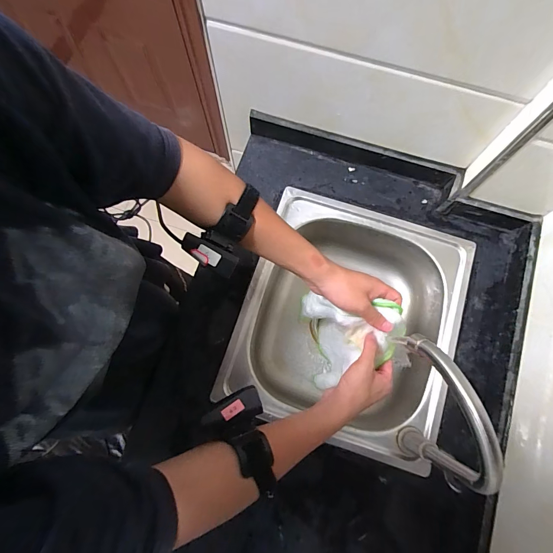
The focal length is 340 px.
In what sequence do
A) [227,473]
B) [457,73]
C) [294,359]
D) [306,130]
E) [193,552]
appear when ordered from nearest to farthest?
[227,473] → [457,73] → [193,552] → [306,130] → [294,359]

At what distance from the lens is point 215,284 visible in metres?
0.801

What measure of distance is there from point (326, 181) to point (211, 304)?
1.247 ft

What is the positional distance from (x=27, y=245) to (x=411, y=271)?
62.2 cm

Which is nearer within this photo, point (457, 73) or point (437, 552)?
point (457, 73)

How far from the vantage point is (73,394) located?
12.98 inches

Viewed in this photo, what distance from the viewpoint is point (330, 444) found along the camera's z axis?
534mm

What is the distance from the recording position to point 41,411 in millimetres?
297

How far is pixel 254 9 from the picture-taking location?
0.455 m

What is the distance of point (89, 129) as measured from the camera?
0.879 feet

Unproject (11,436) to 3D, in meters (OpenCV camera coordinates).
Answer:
(-0.203, 0.122, 0.261)

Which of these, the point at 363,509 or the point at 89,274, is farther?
the point at 363,509

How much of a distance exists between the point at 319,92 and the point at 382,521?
2.225 feet

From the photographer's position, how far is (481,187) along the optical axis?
571mm

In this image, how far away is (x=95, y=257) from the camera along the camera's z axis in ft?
1.131

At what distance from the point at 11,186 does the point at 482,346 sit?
65.8cm

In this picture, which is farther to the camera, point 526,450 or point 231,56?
point 231,56

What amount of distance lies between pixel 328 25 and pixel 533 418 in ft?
1.926

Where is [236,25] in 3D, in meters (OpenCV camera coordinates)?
(-0.056, -0.350, 0.476)

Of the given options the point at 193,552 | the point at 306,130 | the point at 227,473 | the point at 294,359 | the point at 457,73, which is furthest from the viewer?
the point at 294,359

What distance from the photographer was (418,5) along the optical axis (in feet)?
1.258

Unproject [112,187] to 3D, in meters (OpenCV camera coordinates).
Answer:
(-0.162, -0.088, 0.337)

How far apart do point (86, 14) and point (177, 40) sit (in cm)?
26.3
